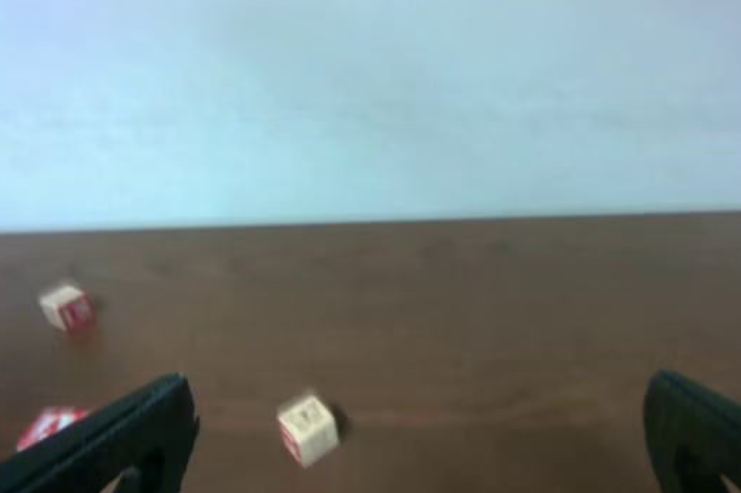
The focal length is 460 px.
Estimate how far the cube @ (307, 421) sits to the left or right of the gripper tips. (Unit: inches) A rough figure will do. Return JSON. Count right as positive.
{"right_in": -3}

How far is it, along the gripper's heading, from the fingertips to the cube @ (307, 421)? (Unit: inches) A rough figure will do. Return JSON.
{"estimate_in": 7}

